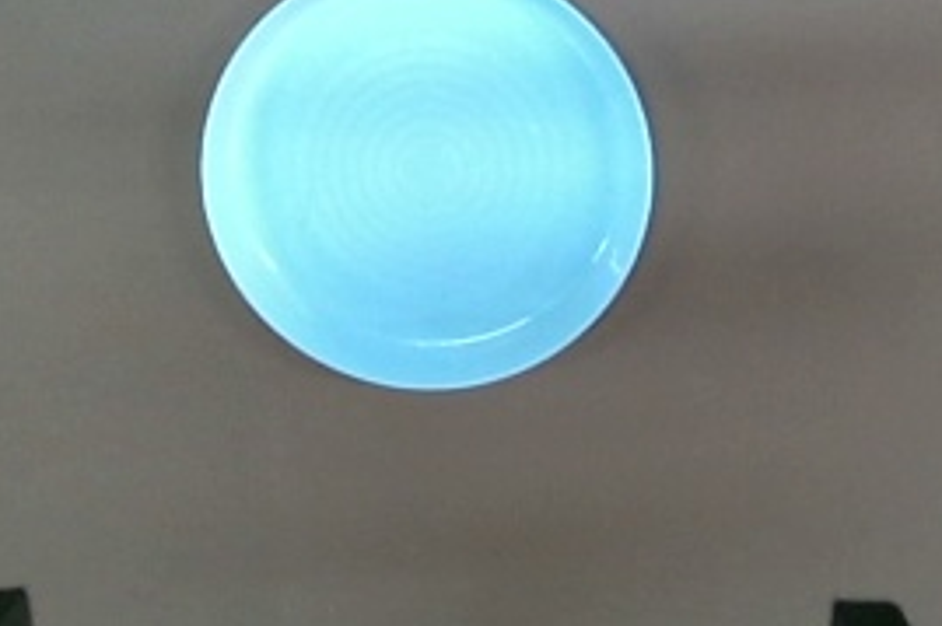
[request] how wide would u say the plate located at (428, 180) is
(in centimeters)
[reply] 18.6cm
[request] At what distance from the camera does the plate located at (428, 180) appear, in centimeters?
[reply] 56.9cm
